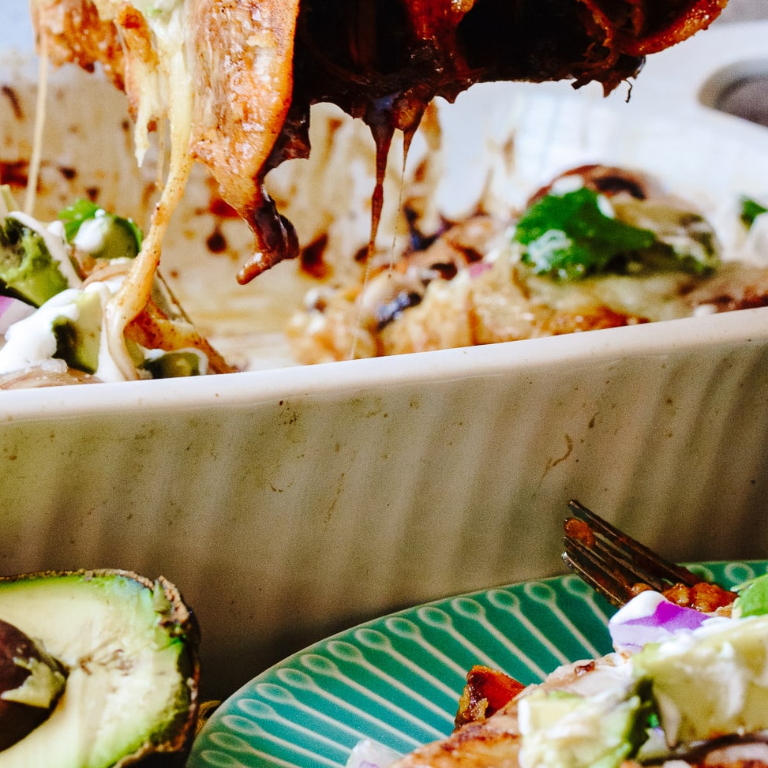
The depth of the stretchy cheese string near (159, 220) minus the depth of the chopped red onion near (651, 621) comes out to 57 mm.
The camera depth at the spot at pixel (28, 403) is 295 mm.
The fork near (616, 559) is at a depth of 320 mm.
